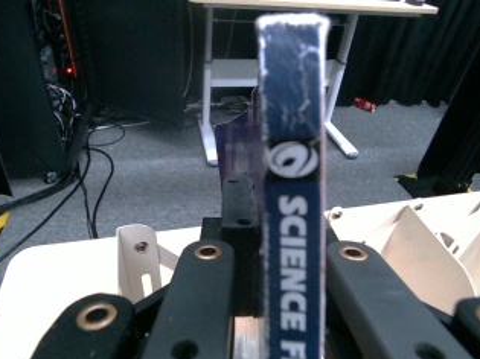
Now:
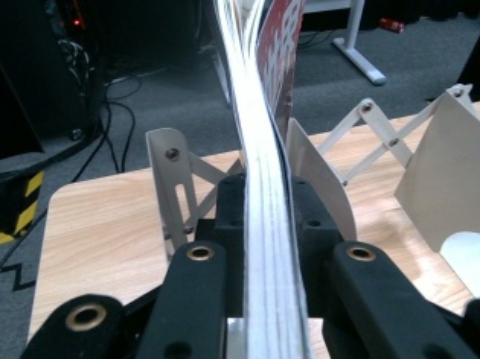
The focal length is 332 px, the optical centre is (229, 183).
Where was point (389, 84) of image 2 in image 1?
[361, 158]
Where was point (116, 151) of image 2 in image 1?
[90, 198]
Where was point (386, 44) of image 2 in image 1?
[359, 121]
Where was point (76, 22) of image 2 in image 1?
[69, 70]
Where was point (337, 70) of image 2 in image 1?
hidden
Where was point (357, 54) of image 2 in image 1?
[333, 127]
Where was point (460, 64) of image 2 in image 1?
[424, 147]
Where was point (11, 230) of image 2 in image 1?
out of view
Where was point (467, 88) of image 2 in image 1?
[425, 201]
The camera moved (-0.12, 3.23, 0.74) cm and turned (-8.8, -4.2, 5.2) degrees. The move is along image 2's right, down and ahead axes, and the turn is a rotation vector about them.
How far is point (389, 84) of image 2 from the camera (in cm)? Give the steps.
In image 1: (361, 158)
Lens distortion: small
Corrected for the turn = (361, 158) rotated by (8.8, 4.2, -5.2) degrees = (389, 90)
Disparity in y = 90 − 84 = 6 px, too small to triangulate
Depth by eye ≈ 163.6 cm
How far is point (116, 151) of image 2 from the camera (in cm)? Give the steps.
In image 1: (90, 198)
Lens distortion: small
Corrected for the turn = (90, 198) rotated by (8.8, 4.2, -5.2) degrees = (117, 158)
Disparity in y = 158 − 151 = 7 px, too small to triangulate
Depth by eye ≈ 137.3 cm
